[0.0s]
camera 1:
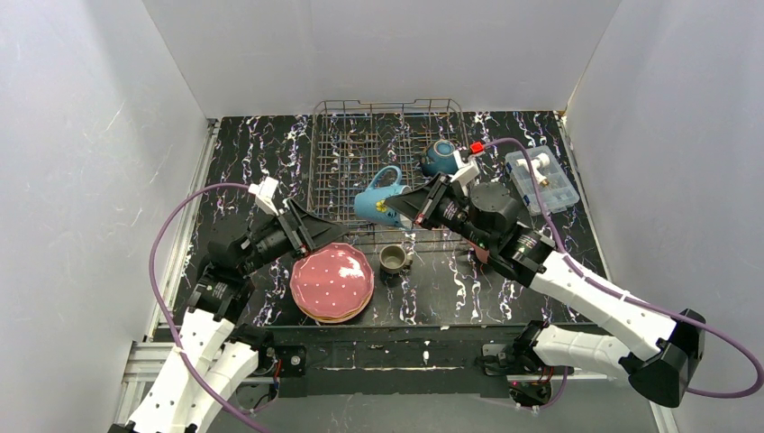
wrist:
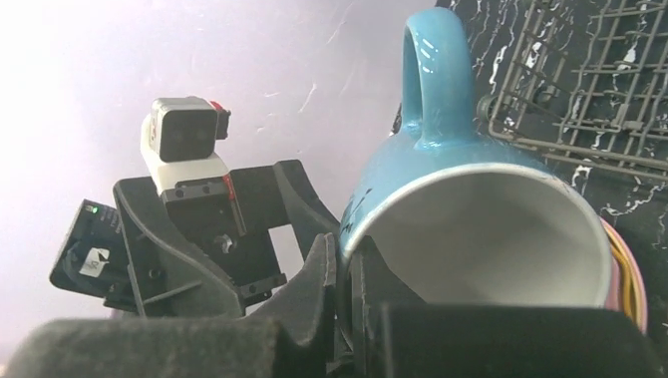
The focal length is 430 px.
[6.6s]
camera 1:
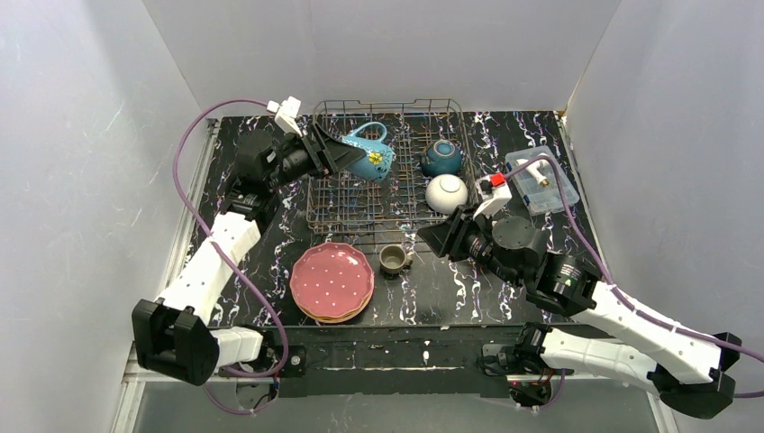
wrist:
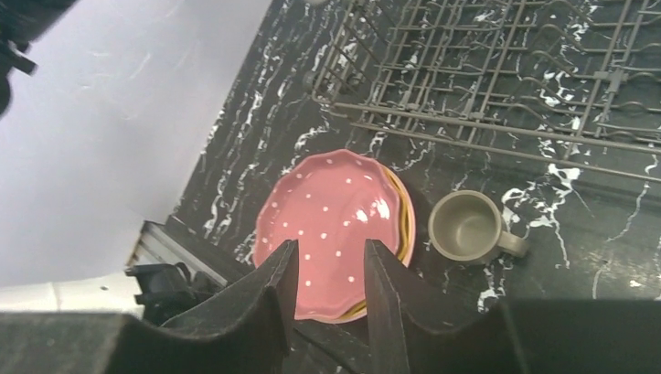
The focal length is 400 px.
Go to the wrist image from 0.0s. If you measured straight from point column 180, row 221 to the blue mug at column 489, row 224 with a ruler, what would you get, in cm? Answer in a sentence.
The Euclidean distance from point column 180, row 221 to the blue mug at column 489, row 224 measures 21.2 cm.
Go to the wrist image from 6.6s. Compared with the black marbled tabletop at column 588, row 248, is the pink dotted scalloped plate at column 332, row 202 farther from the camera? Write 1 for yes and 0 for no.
1
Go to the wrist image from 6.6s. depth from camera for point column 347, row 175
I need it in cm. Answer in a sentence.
Point column 347, row 175 has a depth from the camera of 46.8 cm.
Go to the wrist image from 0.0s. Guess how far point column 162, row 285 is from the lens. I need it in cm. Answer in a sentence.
Point column 162, row 285 lies at roughly 26.4 cm from the camera.
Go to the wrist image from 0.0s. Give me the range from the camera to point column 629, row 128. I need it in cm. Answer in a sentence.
The distance from the camera to point column 629, row 128 is 38.4 cm.
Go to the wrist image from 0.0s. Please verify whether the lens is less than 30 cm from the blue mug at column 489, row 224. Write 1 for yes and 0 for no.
1
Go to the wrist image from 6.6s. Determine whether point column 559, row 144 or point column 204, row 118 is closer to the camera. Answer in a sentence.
Measured from the camera, the closer of point column 559, row 144 and point column 204, row 118 is point column 559, row 144.
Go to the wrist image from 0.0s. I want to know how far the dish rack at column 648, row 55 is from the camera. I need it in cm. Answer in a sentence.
The distance from the camera to the dish rack at column 648, row 55 is 38.5 cm.
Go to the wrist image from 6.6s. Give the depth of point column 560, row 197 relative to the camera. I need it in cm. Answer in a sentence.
From the lens, point column 560, row 197 is about 36.7 cm away.
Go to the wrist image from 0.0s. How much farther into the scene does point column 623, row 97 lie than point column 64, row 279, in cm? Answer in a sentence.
From the viewpoint, point column 623, row 97 is farther than point column 64, row 279 by approximately 6.6 cm.
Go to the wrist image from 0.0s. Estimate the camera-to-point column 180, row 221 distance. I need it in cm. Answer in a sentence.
The distance between the lens and point column 180, row 221 is 29.9 cm.
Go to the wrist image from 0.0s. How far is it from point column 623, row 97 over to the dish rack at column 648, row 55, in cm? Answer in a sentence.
In the real scene, point column 623, row 97 and the dish rack at column 648, row 55 are separated by 4.2 cm, point to point.
